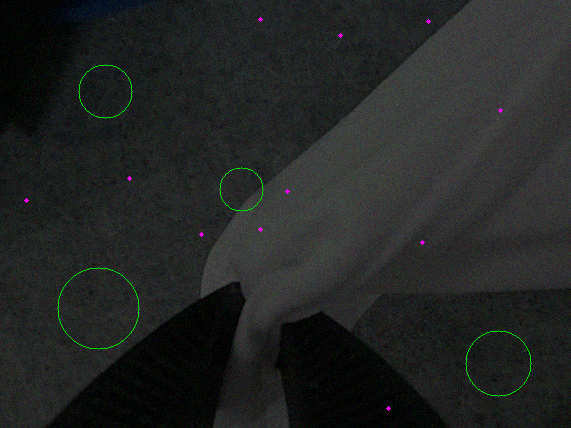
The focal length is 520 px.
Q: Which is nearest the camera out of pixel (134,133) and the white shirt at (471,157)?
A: the white shirt at (471,157)
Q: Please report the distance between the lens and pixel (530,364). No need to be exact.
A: 17 centimetres
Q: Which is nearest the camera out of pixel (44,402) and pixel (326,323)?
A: pixel (326,323)
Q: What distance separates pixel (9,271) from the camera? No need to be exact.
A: 22 centimetres
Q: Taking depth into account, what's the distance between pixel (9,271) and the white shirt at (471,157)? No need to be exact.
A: 19 centimetres
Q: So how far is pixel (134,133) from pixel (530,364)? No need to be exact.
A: 16 centimetres
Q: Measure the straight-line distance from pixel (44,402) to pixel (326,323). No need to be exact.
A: 17 centimetres
